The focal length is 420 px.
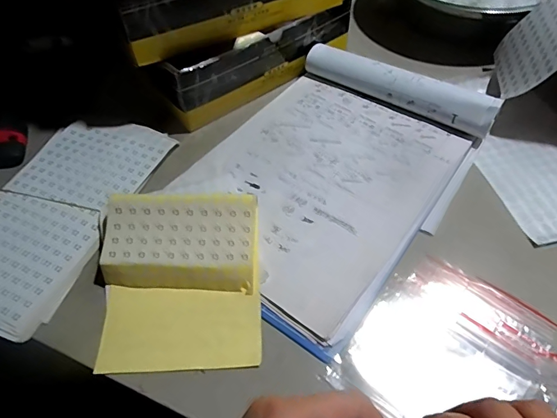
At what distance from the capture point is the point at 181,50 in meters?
0.42

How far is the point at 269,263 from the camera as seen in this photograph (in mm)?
351

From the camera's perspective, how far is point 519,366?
301 mm

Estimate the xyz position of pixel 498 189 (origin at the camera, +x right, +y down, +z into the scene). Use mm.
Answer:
(214, -19, 404)

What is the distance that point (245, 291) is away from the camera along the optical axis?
1.099 feet

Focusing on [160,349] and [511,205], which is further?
[511,205]

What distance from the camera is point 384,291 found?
339 mm

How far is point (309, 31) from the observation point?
0.48m

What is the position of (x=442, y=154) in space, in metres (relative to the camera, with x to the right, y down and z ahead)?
(0.164, -0.054, 0.416)

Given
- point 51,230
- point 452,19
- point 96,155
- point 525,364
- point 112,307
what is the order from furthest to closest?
point 452,19 → point 96,155 → point 51,230 → point 112,307 → point 525,364

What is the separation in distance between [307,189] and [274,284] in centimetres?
10.6

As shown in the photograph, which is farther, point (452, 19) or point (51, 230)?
point (452, 19)

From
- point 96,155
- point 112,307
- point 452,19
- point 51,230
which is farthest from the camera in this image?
point 452,19

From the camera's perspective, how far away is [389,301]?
0.34 meters

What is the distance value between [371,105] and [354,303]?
23.6 cm

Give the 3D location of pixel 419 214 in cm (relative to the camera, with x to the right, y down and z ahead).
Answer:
(12.8, 0.5, 37.8)

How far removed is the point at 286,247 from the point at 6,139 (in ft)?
1.02

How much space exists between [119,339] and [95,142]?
0.22m

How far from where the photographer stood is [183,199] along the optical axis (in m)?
0.35

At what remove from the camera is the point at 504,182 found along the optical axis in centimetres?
40.9

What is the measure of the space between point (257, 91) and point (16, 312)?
32.5 cm

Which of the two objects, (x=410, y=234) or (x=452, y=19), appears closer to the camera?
(x=410, y=234)

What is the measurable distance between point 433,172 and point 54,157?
0.38m
